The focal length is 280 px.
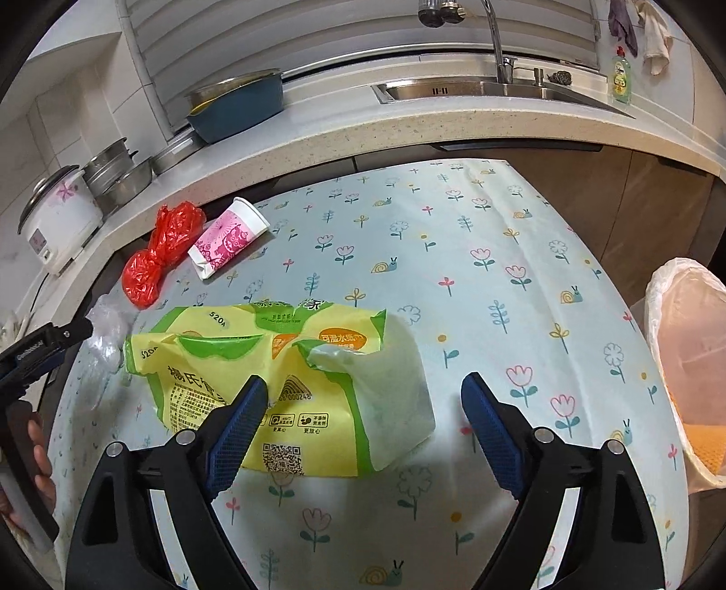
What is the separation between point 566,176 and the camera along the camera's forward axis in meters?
0.33

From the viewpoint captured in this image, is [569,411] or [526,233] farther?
[526,233]

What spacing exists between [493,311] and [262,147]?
358mm

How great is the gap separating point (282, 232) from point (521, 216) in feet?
0.77

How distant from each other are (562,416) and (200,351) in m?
0.18

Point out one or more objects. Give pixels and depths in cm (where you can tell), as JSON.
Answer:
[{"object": "yellow-green wrapper", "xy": [282, 376], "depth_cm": 11.4}, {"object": "bin", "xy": [684, 363]}]

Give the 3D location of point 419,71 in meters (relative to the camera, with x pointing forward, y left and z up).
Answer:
(0.614, -0.163, 0.701)

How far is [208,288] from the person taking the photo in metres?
0.25

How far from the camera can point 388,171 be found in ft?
1.06

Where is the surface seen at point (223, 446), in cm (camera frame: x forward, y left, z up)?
(7.0, 4.3, -4.3)

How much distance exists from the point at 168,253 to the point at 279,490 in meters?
0.32

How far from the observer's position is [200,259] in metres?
0.25

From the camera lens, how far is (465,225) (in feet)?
0.72

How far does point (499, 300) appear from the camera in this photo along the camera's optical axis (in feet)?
0.54

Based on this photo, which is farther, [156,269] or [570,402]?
[156,269]

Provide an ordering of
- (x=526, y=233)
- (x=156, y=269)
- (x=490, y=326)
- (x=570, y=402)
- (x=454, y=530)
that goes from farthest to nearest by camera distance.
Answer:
(x=156, y=269) > (x=526, y=233) > (x=490, y=326) > (x=570, y=402) > (x=454, y=530)

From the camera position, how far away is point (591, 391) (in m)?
0.11

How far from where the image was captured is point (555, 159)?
0.32m
